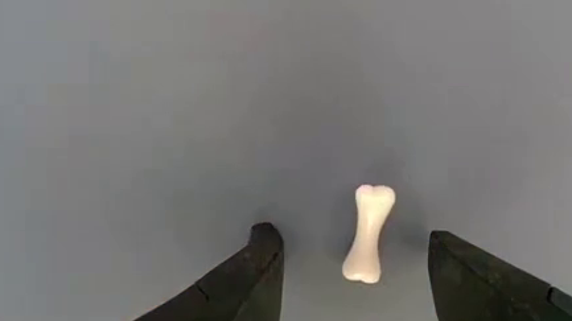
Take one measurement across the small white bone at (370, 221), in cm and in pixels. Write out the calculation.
Physical size ≈ 2.6 cm
Endpoints: (360, 282), (377, 184)
Size in pixels = √((377 − 360)² + (282 − 184)²) = 99 px
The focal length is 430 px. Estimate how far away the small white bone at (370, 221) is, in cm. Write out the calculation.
Depth = focal length × physical size / size in pixels = 430 × 2.6 / 99 = 11.3 cm
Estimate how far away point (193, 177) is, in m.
0.106
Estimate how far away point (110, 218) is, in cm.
10.6
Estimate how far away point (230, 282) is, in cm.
7.6
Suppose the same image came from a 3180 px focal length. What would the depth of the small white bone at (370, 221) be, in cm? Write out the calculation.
Depth = focal length × physical size / size in pixels = 3180 × 2.6 / 99 = 83.5 cm
